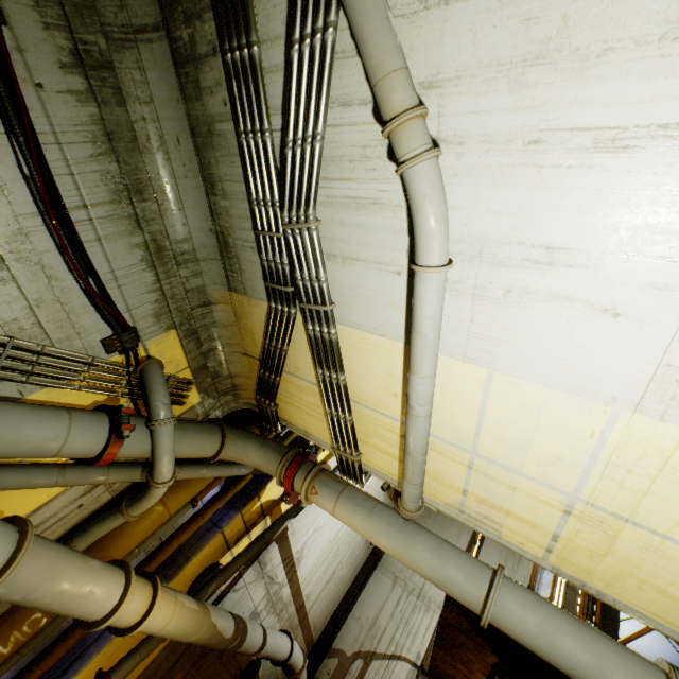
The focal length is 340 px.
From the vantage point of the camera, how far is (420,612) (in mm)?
13172

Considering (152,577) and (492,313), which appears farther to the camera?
(152,577)

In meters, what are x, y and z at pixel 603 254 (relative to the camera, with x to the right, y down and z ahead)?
(1.62, -0.52, 2.09)

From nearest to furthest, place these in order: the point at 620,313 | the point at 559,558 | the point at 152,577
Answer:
the point at 620,313 → the point at 559,558 → the point at 152,577

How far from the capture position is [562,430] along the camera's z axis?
108 inches

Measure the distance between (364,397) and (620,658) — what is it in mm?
3301

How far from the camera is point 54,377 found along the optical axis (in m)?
3.65

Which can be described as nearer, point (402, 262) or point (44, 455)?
point (402, 262)

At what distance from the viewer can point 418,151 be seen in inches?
87.1

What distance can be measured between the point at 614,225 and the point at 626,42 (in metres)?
0.88

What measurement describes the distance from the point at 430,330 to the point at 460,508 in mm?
2420

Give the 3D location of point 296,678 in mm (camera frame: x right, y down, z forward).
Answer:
(-1080, 8518, 8531)

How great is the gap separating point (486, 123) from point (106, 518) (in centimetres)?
575

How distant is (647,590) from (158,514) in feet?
18.8

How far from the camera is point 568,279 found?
2.26 metres

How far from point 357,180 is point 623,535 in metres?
3.73

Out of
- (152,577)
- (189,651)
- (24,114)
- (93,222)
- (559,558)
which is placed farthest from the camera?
(189,651)

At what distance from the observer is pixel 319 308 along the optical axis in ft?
11.7

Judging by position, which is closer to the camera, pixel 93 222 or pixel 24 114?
pixel 24 114

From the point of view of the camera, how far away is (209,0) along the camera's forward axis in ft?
9.53

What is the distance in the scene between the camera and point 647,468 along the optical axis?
250cm

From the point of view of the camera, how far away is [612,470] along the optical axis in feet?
8.73

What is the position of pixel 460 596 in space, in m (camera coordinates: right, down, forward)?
(1.33, 2.82, 3.73)
